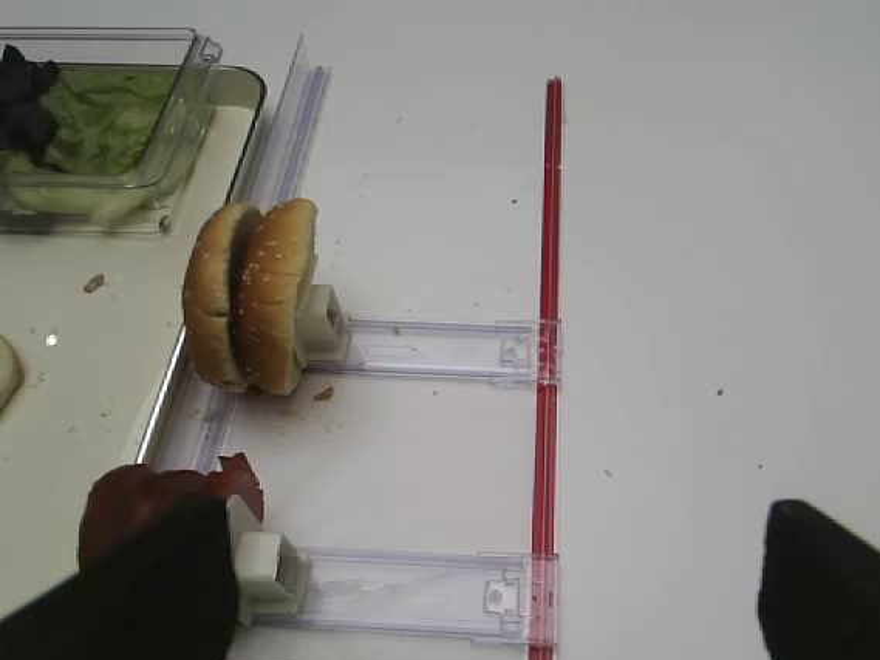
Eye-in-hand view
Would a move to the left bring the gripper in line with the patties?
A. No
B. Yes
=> B.
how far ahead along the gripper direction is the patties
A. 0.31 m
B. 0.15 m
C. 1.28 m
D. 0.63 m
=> B.
